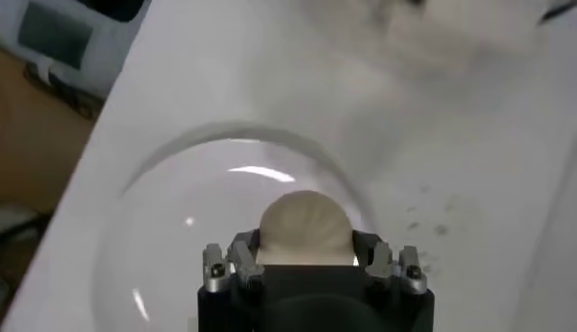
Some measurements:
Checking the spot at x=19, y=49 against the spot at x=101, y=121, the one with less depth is the spot at x=101, y=121.
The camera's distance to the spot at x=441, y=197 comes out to 39.5 cm.
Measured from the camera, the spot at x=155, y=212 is 33.7 cm away.
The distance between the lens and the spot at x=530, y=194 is 41.3 cm.
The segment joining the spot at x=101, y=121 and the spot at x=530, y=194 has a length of 56.9 cm.
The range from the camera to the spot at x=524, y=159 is 41.1 cm.
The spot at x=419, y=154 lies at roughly 39.0 cm from the camera.
